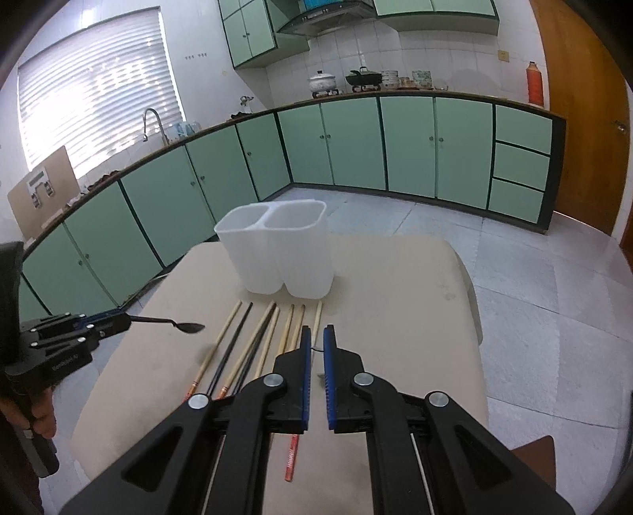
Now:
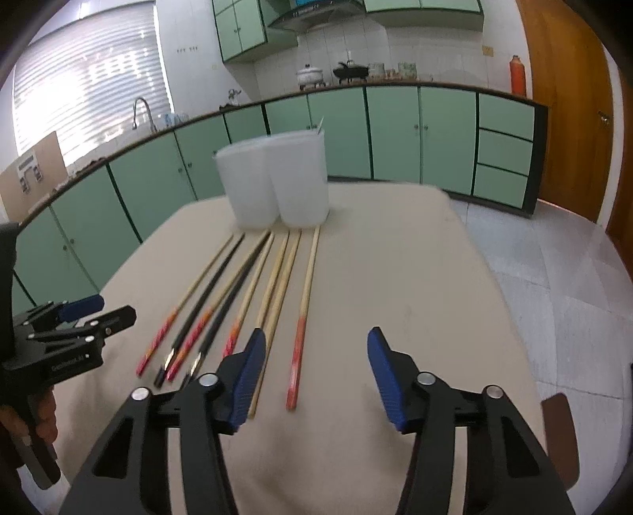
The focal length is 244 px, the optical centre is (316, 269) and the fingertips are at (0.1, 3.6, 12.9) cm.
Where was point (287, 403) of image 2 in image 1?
[285, 477]
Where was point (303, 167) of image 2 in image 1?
[306, 251]
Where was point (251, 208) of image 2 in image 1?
[256, 278]
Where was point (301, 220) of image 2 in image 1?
[305, 294]
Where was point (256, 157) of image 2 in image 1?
[260, 237]
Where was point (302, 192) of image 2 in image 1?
[304, 274]
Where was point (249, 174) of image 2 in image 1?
[253, 250]
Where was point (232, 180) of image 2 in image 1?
[237, 253]
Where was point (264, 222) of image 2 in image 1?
[270, 290]
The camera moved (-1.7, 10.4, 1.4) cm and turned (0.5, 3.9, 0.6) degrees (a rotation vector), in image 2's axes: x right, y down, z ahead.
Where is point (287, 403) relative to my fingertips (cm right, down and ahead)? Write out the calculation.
In image 1: (285, 477)
Lens distortion: too large to triangulate
Estimated depth ≈ 14.7 cm
Right of the camera ≈ -2.0 cm
Down from the camera ≈ 9.1 cm
From the fingertips = (right, down, depth) − fingertips = (-2.0, 9.1, 14.7) − (0.1, 3.6, 12.9) = (-2.1, 5.5, 1.8) cm
Between the fingers? no
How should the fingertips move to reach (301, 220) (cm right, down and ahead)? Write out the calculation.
In image 1: (305, 294)
Lens distortion: small
With the camera's turn undone = (305, 294) rotated by (-0.5, -3.9, -0.6) degrees = (289, 296)
Shift in y = 296 − 220 = 76 px
Pixels from centre = 296 − 269 = 27 px
Depth = (focal length × move down − pixels from centre × move ahead) ÷ shift = (244 × 10.4 − 27 × 1.4) ÷ 76 = (2537.6 − 37.8) ÷ 76 = 2499.8 ÷ 76 = 32.9 cm
Right of the camera ≈ -2.1 cm
Down from the camera ≈ -6.8 cm
From the fingertips = (right, down, depth) − fingertips = (-2.1, -6.8, 32.9) − (0.1, 3.6, 12.9) = (-2.2, -10.4, 20.0) cm
Between the fingers? no
